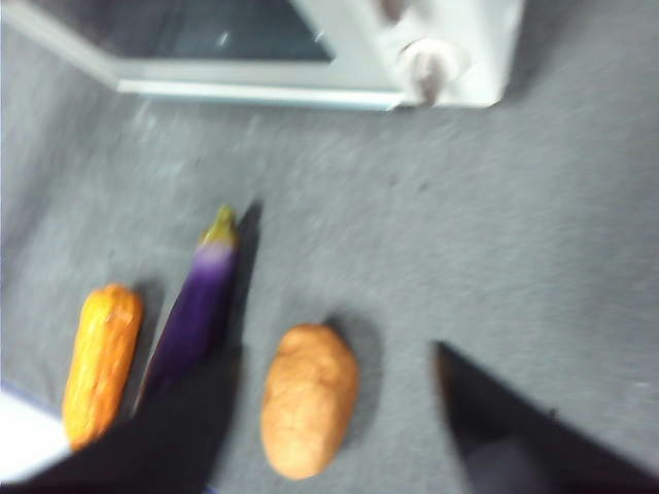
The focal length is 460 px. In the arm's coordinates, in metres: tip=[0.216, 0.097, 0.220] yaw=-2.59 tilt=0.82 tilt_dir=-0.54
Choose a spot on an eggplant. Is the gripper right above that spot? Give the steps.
Eggplant: at (196, 310)
Spot straight below the gripper: (474, 387)
Offset right in the picture ~ -0.191 m
Offset up in the picture ~ 0.056 m
Picture right, in the arm's axes = (cos(yaw), sin(yaw)) = (cos(-2.59), sin(-2.59)) = (-0.852, -0.524)
Picture up, in the arm's axes = (-sin(yaw), cos(yaw)) = (0.524, -0.852)
Move = offset right * picture right + offset up * picture up = -0.191 * (-0.852, -0.524) + 0.056 * (0.524, -0.852) = (0.192, 0.052) m
Target = tip + move = (0.216, 0.097) + (0.192, 0.052) = (0.408, 0.149) m
Length of the move = sqrt(0.192**2 + 0.052**2) = 0.199 m
Lined up (within 0.02 m)? 0.199 >= 0.02, so no
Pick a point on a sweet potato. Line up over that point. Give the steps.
Sweet potato: at (306, 400)
Spot straight below the gripper: (474, 387)
Offset right in the picture ~ -0.086 m
Offset up in the picture ~ -0.008 m
Picture right, in the arm's axes = (cos(yaw), sin(yaw)) = (cos(-2.59), sin(-2.59)) = (-0.852, -0.524)
Picture up, in the arm's axes = (-sin(yaw), cos(yaw)) = (0.524, -0.852)
Move = offset right * picture right + offset up * picture up = -0.086 * (-0.852, -0.524) + (-0.008) * (0.524, -0.852) = (0.069, 0.052) m
Target = tip + move = (0.216, 0.097) + (0.069, 0.052) = (0.285, 0.149) m
Length of the move = sqrt(0.069**2 + 0.052**2) = 0.086 m
Lined up already (within 0.02 m)? 0.086 >= 0.02, so no
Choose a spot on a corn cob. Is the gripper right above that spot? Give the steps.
Corn cob: at (100, 360)
Spot straight below the gripper: (474, 387)
Offset right in the picture ~ -0.279 m
Offset up in the picture ~ 0.022 m
Picture right, in the arm's axes = (cos(yaw), sin(yaw)) = (cos(-2.59), sin(-2.59)) = (-0.852, -0.524)
Picture up, in the arm's axes = (-sin(yaw), cos(yaw)) = (0.524, -0.852)
Move = offset right * picture right + offset up * picture up = -0.279 * (-0.852, -0.524) + 0.022 * (0.524, -0.852) = (0.249, 0.127) m
Target = tip + move = (0.216, 0.097) + (0.249, 0.127) = (0.465, 0.224) m
Length of the move = sqrt(0.249**2 + 0.127**2) = 0.280 m
Lined up (within 0.02 m)? 0.280 >= 0.02, so no
